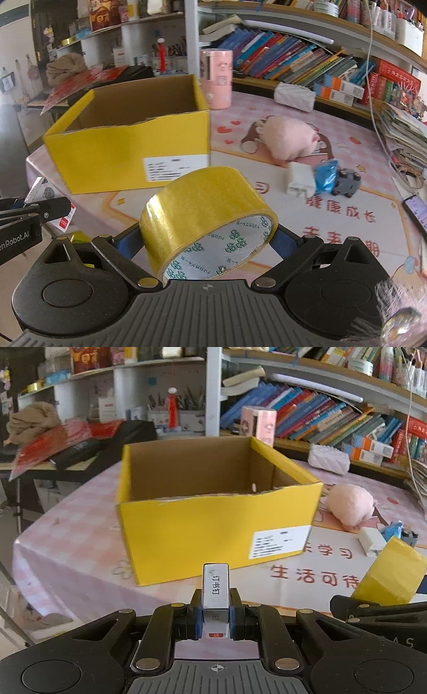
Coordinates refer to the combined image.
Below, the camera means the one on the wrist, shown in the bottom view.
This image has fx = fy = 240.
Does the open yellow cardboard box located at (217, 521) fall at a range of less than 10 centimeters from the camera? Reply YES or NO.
NO

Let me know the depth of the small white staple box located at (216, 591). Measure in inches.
I'd estimate 4.4 inches.

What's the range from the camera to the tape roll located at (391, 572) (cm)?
It's roughly 13.7 centimeters from the lens.

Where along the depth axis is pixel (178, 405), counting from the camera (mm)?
Depth: 867 millimeters.

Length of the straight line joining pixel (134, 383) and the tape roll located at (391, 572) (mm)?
Around 1060 millimeters, point to point.

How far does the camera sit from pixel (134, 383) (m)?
The camera is 0.856 meters from pixel (134, 383).

